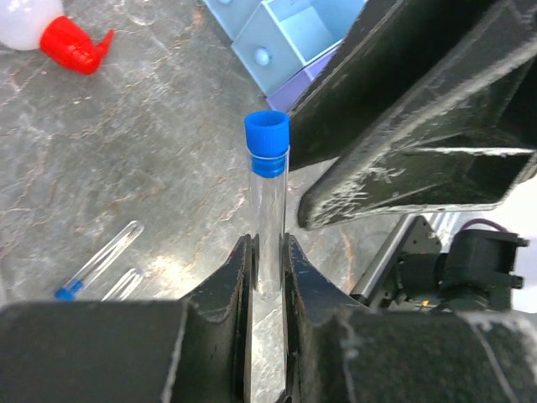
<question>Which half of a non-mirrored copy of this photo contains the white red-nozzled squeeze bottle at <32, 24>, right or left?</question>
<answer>left</answer>
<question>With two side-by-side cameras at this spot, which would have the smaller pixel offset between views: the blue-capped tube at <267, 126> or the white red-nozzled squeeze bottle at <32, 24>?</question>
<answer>the white red-nozzled squeeze bottle</answer>
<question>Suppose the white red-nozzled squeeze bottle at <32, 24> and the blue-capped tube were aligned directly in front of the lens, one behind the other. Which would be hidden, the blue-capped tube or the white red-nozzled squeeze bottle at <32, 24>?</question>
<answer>the white red-nozzled squeeze bottle</answer>
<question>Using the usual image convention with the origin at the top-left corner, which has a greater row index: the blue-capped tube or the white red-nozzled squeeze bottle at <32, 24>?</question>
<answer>the blue-capped tube</answer>
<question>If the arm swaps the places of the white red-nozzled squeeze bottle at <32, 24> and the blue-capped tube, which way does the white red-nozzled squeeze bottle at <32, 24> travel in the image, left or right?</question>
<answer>right</answer>
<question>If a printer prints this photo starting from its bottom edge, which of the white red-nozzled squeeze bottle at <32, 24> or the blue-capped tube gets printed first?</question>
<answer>the blue-capped tube</answer>
